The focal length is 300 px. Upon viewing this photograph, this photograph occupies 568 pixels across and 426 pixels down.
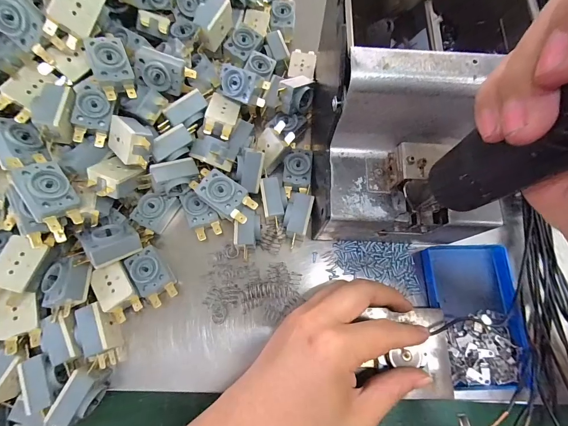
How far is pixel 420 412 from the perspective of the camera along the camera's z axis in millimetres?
264

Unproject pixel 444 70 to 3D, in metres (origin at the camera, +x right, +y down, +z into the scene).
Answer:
(0.086, -0.076, 0.157)

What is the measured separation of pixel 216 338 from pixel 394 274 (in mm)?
165

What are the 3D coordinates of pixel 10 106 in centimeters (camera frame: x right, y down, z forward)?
(-21.7, -8.4, 23.4)

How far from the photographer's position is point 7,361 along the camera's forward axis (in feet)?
0.699

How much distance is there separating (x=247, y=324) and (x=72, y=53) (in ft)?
0.861

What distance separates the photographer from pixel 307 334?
0.186m

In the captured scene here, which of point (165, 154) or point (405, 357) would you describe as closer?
point (405, 357)

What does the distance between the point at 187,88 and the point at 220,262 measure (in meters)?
0.160

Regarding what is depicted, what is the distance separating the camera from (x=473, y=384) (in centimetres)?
23.4

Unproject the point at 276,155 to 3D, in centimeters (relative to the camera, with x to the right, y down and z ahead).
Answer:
(-0.7, -5.2, 26.8)

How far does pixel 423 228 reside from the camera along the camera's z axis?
8.49 inches

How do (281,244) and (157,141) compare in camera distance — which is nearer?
(157,141)

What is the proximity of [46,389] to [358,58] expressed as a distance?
0.303 meters

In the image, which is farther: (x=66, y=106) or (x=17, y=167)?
(x=66, y=106)

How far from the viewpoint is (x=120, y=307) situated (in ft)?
0.773

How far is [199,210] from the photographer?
262 millimetres

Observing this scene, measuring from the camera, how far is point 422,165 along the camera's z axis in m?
0.184

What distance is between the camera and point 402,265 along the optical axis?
269mm

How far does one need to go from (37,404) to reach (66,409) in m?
0.022

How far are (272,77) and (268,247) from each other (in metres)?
0.170
